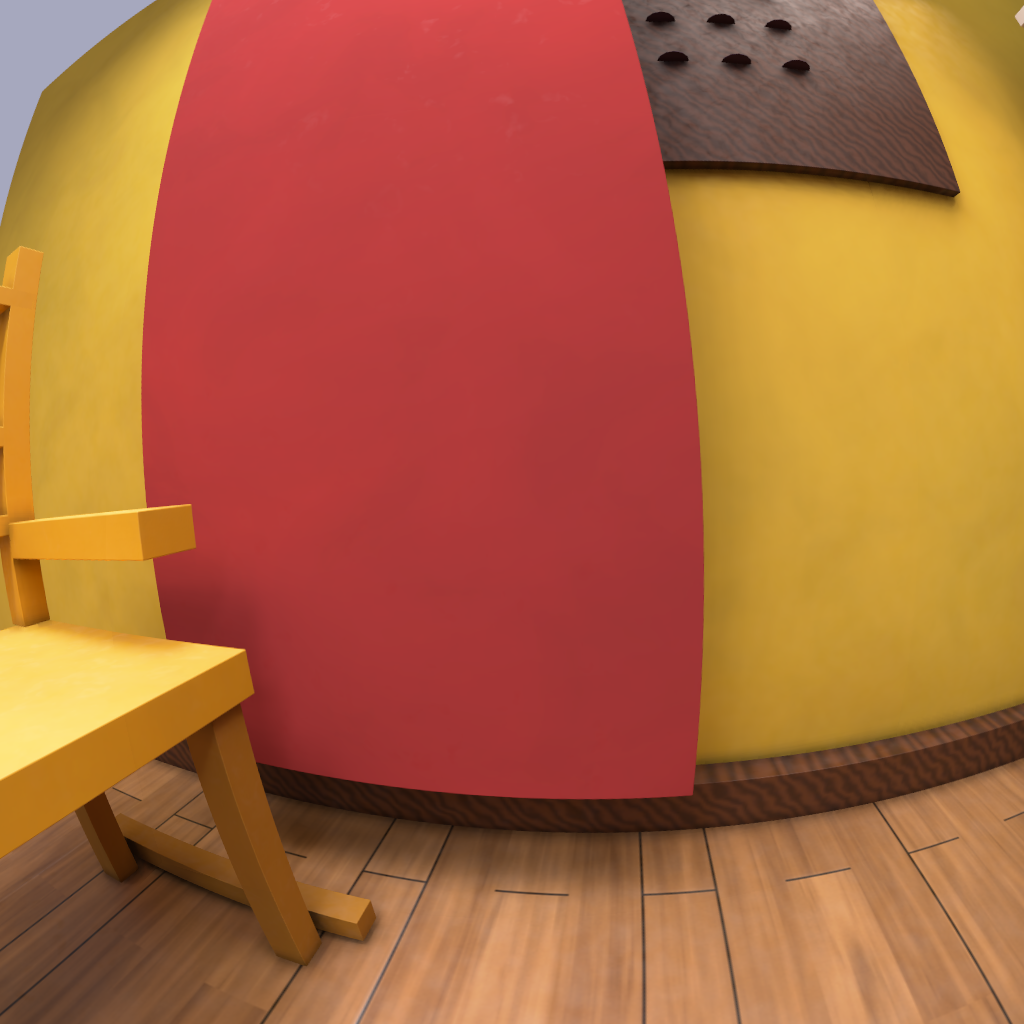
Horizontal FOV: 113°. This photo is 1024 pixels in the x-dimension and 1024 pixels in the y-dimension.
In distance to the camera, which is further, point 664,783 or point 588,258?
point 664,783

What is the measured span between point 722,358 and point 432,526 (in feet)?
1.921

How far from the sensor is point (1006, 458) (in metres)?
0.737

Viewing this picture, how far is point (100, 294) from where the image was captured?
3.566 feet

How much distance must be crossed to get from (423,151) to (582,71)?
0.271 metres

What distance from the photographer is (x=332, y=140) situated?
641mm

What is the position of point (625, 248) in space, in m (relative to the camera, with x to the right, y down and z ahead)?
(0.145, -0.335, 0.590)

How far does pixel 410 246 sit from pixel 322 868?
1.093 metres

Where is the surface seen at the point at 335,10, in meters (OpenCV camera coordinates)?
(-0.338, -0.959, 0.614)

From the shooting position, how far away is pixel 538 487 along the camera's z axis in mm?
640

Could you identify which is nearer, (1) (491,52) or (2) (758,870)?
(1) (491,52)

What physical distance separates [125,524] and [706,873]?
106.2 centimetres

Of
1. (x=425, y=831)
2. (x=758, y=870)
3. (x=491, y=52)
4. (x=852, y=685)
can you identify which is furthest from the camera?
(x=425, y=831)

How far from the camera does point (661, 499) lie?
0.615m

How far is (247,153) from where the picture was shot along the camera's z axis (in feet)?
2.196

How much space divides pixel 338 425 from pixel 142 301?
94.5cm

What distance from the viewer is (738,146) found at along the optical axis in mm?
757

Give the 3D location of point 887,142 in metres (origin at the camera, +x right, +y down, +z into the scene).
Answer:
(0.792, -0.780, 0.686)

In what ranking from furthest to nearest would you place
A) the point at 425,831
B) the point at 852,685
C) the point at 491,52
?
the point at 425,831 > the point at 852,685 > the point at 491,52

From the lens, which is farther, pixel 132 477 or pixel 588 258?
pixel 132 477

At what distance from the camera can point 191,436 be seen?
0.730 meters

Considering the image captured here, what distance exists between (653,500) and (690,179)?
67.5 cm

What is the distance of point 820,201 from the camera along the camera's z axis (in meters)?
0.766
